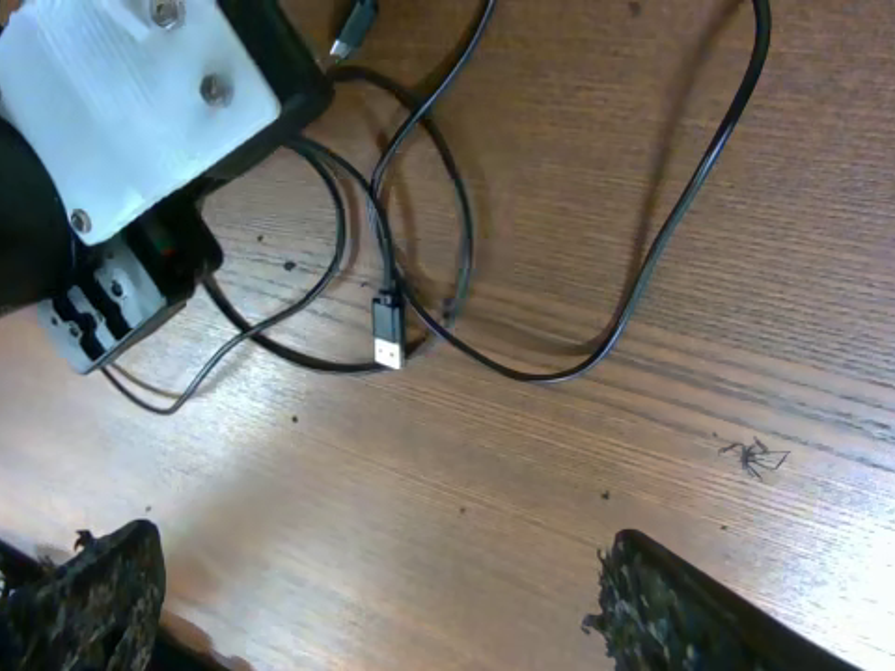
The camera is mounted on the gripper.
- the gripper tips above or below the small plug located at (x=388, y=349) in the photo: below
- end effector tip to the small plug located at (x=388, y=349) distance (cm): 16.9
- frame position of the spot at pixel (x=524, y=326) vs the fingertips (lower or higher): higher
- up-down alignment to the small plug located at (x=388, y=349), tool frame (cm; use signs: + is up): -4.3
